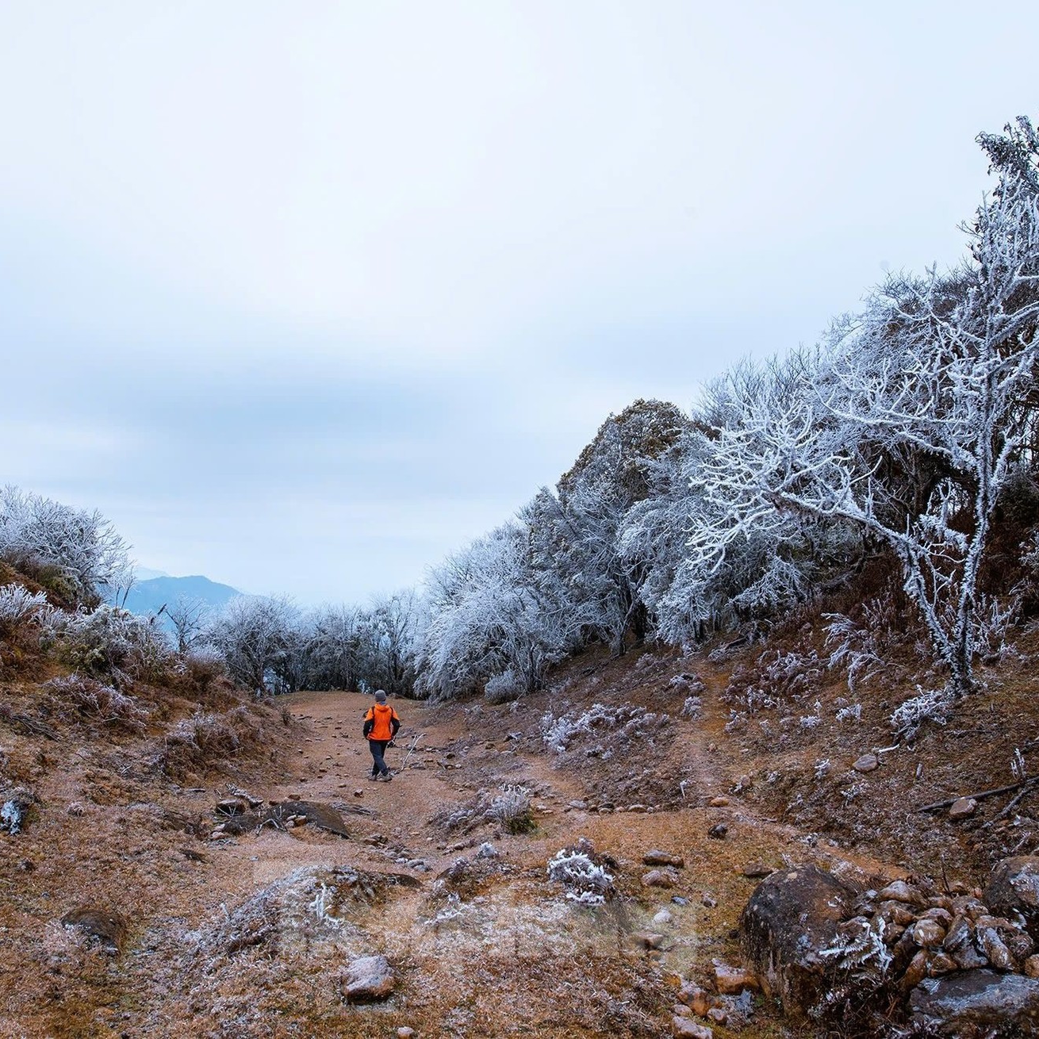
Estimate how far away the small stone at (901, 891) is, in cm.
394.5
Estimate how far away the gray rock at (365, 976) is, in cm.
389.1
